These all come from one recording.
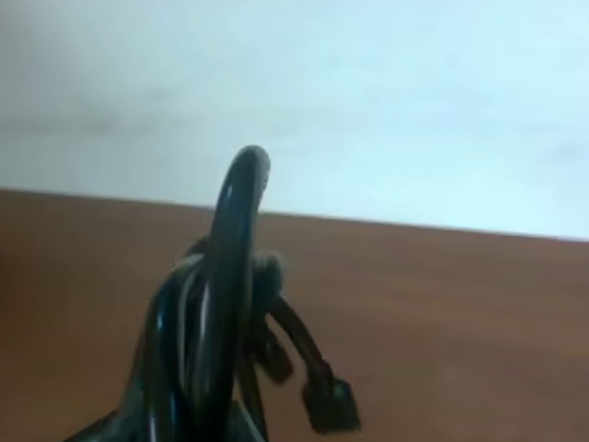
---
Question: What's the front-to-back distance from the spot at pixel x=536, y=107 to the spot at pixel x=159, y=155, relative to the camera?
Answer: 8.8 inches

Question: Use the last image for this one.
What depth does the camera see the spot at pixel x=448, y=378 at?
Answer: 20.9 inches

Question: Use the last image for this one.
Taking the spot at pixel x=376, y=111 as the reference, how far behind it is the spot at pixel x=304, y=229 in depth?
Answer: 4.1 inches

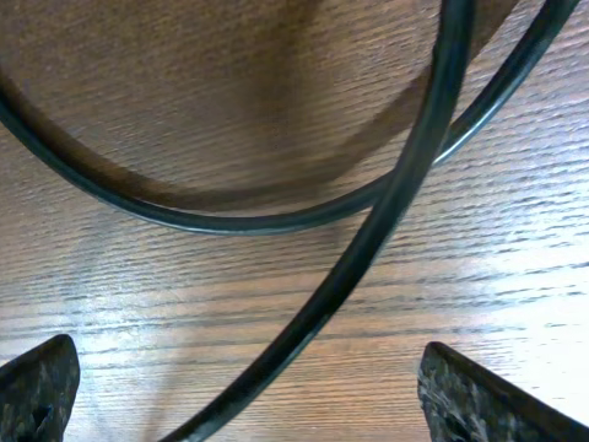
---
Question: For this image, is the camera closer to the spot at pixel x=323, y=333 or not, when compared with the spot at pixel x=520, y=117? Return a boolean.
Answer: False

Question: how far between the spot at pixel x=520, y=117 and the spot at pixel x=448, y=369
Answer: 2.5 inches

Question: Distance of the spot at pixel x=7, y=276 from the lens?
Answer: 5.9 inches

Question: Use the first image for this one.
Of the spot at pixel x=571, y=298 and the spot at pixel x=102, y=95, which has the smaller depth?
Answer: The spot at pixel x=571, y=298

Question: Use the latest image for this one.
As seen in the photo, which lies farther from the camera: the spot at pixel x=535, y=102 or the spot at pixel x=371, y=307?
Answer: The spot at pixel x=371, y=307

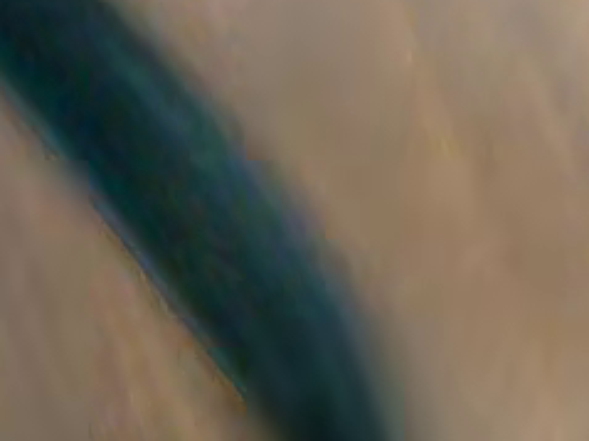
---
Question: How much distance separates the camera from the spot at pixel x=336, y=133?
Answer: 12.8 inches

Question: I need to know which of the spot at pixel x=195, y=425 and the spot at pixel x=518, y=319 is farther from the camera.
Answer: The spot at pixel x=195, y=425

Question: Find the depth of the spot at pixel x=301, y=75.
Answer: 13.0 inches

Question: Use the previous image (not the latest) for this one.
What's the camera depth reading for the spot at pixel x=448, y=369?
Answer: 3.4 inches

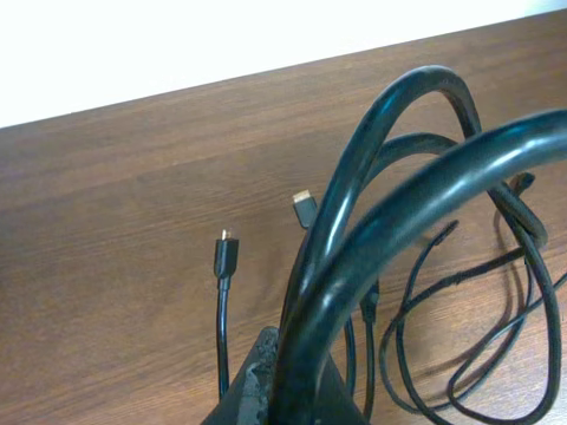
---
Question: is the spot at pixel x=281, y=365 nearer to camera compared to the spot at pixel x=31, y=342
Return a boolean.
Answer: True

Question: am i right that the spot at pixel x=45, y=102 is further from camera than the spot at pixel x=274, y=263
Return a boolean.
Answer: True

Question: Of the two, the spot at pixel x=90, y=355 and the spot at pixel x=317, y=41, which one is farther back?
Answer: The spot at pixel x=317, y=41

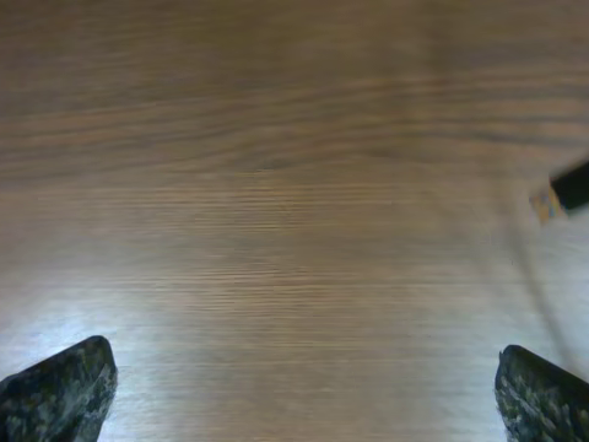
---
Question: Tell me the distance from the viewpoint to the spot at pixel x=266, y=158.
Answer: 7.9 inches

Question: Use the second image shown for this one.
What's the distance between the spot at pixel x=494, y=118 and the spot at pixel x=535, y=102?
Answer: 0.4 inches

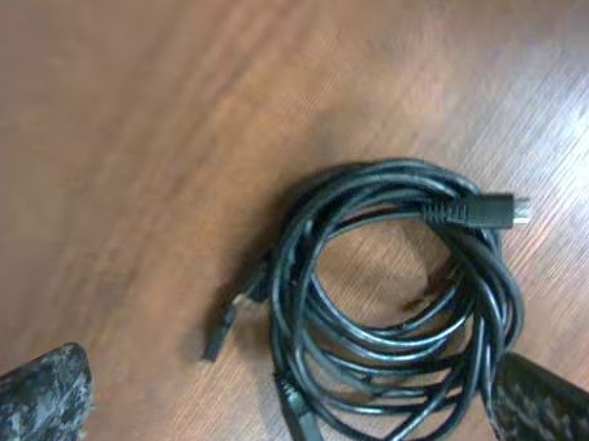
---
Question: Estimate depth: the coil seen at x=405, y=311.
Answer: 8.8 inches

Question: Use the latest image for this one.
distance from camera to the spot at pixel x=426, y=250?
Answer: 8.6 inches

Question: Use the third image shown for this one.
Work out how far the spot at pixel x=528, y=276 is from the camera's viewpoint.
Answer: 11.8 inches

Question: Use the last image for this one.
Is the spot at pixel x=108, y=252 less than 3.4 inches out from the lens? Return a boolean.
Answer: False

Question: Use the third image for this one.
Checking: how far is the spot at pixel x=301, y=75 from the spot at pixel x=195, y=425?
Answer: 6.2 inches

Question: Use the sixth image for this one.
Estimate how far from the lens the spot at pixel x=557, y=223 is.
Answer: 8.6 inches

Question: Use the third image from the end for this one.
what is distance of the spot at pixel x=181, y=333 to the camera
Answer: 16.7 inches

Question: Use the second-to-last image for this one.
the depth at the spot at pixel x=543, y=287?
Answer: 7.9 inches

